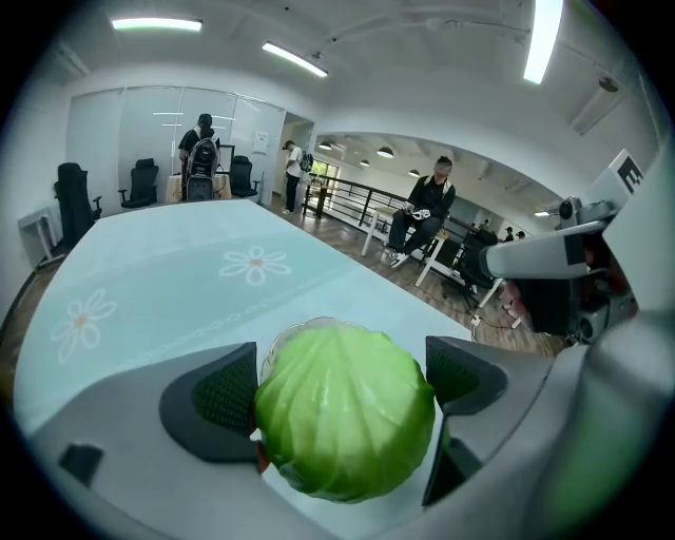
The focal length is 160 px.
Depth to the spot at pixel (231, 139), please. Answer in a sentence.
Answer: I'd say 2.14 m.
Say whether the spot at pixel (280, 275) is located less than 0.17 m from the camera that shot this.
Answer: No.
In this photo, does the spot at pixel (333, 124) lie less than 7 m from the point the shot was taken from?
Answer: Yes.
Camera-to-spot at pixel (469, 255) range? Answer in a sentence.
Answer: The depth is 1.94 m.
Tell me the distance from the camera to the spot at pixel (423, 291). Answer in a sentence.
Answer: Its depth is about 1.90 m.
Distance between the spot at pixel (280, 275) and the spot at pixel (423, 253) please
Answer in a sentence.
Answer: It comes to 2.91 m.
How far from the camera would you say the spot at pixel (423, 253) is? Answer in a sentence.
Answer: I'd say 2.70 m.
